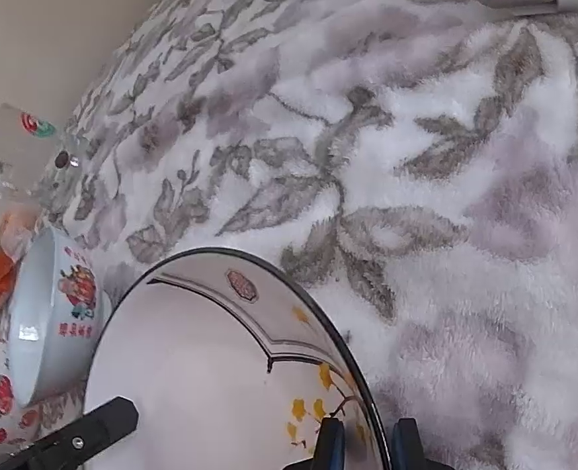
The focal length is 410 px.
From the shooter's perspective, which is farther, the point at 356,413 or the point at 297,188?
the point at 297,188

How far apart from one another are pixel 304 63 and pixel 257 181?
0.068m

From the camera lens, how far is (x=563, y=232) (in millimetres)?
101

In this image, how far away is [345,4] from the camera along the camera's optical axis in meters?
0.202

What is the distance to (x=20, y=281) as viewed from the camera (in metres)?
0.259

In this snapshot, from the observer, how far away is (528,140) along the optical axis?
0.118m

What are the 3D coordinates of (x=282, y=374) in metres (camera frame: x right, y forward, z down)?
(-0.003, 0.143, 0.050)

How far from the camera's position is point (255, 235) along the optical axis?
177 millimetres

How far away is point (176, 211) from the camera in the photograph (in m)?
0.225

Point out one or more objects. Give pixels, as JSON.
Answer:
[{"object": "stand", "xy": [570, 0]}]

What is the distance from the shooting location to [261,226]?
0.177 m

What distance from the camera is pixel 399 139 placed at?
149mm

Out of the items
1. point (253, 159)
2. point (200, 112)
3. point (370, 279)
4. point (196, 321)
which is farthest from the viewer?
point (200, 112)

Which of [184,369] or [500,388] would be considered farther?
[184,369]

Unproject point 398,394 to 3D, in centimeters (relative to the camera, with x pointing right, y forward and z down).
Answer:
(3.4, 11.7, 5.0)

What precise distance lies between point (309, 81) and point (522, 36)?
100 mm

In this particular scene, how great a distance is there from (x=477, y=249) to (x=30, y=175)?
0.625m

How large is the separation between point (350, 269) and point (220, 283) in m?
0.050
